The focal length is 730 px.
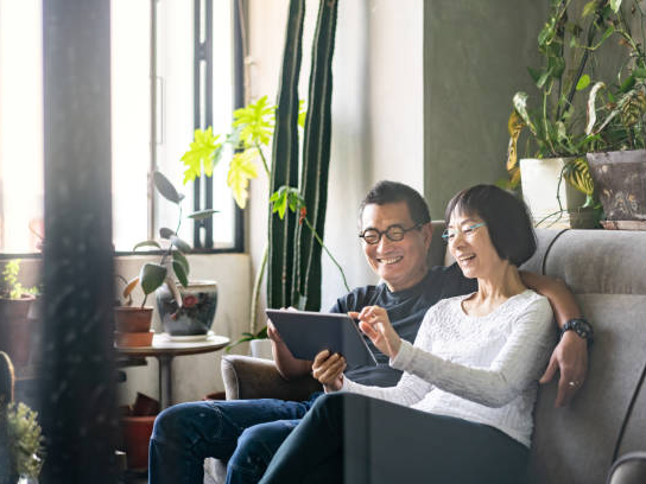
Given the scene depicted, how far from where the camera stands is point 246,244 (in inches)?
120

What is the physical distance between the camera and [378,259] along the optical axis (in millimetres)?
1732

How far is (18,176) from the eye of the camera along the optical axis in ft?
0.81

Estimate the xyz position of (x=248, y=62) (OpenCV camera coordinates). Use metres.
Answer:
(-0.30, -0.73, 2.98)

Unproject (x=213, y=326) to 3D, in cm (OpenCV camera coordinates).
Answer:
(-44, 34, 290)

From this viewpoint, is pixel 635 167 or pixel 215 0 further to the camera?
pixel 215 0

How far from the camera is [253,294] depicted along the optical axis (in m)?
2.84

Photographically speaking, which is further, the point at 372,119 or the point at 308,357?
the point at 372,119

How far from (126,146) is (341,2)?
90.3 inches

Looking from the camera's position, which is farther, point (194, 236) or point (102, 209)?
point (194, 236)

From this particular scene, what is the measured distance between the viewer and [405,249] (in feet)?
5.62

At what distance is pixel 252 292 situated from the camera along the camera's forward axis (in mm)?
3003

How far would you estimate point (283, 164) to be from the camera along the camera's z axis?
7.93ft

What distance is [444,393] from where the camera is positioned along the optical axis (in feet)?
4.77

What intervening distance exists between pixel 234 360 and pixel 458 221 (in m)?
0.67

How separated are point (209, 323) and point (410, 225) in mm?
941

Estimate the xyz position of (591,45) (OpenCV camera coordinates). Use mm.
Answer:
(769, -562, 2108)

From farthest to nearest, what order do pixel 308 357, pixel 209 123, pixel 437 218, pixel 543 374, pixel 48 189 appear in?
1. pixel 209 123
2. pixel 437 218
3. pixel 308 357
4. pixel 543 374
5. pixel 48 189

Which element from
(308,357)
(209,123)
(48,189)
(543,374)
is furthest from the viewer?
(209,123)

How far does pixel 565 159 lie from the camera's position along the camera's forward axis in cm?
179

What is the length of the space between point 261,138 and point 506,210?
1.28 meters

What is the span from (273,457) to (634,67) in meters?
1.49

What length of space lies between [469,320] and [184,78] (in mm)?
1675
